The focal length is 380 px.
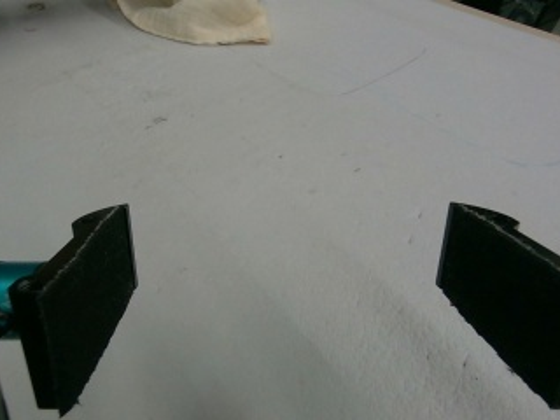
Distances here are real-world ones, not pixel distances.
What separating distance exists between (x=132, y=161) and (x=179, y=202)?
1.71 inches

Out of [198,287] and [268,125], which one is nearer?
[198,287]

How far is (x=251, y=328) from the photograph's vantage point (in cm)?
14.9

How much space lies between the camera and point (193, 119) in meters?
0.24

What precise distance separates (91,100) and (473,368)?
26.0 cm

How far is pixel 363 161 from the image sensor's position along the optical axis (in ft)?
0.74

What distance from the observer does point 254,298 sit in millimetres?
158

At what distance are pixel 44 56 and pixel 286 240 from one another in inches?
10.01

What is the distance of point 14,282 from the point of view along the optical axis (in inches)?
2.43

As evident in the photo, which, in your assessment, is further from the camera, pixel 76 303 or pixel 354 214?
pixel 354 214

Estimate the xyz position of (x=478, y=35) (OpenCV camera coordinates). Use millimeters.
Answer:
(179, -158, 361)

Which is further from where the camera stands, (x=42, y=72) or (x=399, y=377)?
(x=42, y=72)

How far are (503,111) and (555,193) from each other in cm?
8.0

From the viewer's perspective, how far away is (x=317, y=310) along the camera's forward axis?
6.20 inches

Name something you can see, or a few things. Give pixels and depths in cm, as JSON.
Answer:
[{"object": "cloth", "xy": [198, 20], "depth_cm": 32.5}]

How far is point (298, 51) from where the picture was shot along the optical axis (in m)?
0.32

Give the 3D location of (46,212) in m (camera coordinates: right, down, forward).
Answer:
(-0.116, 0.001, 0.179)

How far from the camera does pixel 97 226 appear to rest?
3.17 inches
